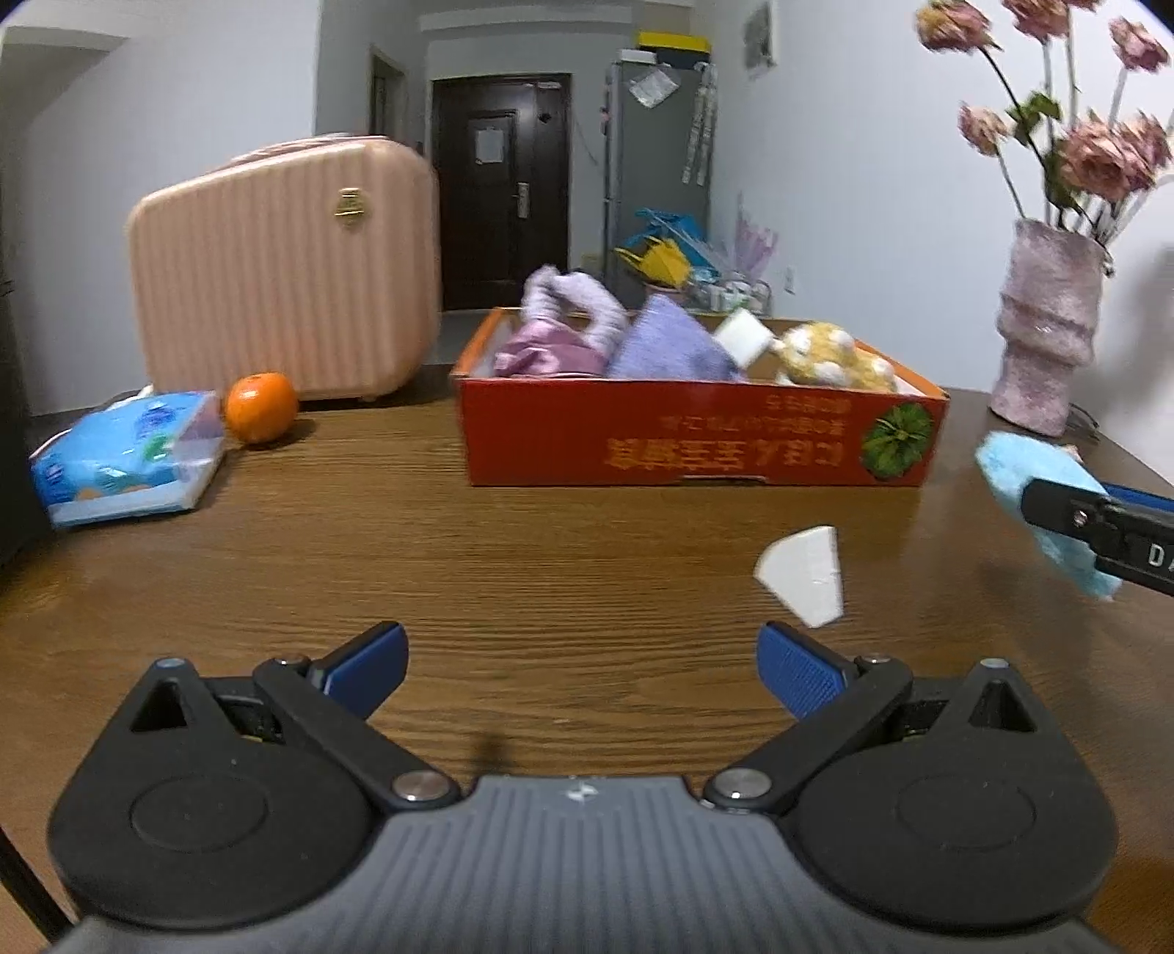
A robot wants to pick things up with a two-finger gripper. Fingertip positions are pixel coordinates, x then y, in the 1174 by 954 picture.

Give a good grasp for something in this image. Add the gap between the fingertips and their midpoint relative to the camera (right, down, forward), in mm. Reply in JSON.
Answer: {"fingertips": [[757, 608], [839, 562]], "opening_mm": 63, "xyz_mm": [103, 44, 241]}

